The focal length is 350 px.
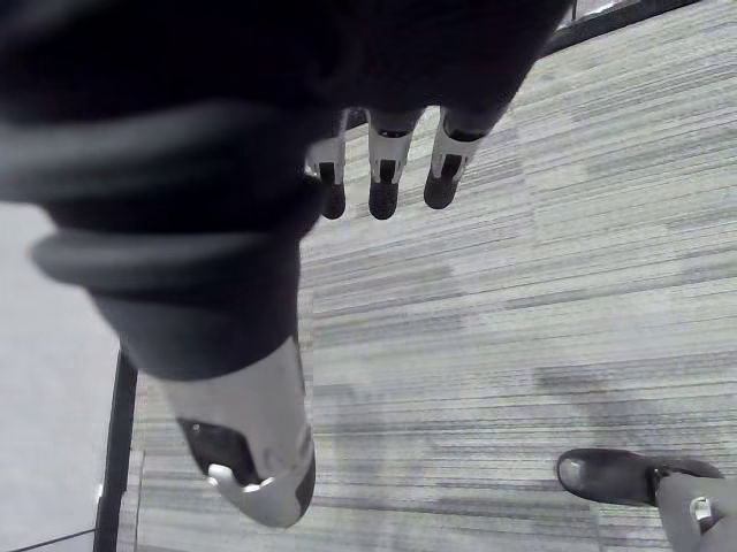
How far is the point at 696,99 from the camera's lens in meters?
0.553

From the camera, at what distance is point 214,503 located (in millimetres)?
732

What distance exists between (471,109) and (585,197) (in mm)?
624

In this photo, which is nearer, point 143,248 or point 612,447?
point 143,248

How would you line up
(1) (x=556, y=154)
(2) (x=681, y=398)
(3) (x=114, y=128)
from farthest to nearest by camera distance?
(1) (x=556, y=154), (2) (x=681, y=398), (3) (x=114, y=128)

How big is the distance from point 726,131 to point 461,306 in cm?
48.8

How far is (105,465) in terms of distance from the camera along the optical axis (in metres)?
0.811

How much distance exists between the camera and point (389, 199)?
18.2 centimetres

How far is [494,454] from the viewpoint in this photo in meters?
0.547

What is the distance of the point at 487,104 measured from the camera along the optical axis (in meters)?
0.084

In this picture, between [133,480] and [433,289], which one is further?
[133,480]

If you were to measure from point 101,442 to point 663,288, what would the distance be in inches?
45.80

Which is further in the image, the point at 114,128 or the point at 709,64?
the point at 709,64

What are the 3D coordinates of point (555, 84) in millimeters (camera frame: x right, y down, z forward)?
(373, -390, 658)

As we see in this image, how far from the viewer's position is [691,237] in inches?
20.19

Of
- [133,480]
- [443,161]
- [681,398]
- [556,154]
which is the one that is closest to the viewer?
[443,161]

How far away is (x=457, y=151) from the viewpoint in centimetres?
13.4

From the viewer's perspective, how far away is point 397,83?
0.069 m

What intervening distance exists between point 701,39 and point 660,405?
621 millimetres

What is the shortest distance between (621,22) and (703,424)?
70.4cm

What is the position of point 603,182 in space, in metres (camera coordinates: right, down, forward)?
(0.409, -0.179, 0.581)

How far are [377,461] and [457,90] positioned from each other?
25.39 inches

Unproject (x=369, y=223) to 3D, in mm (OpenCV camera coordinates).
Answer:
(21, -143, 754)
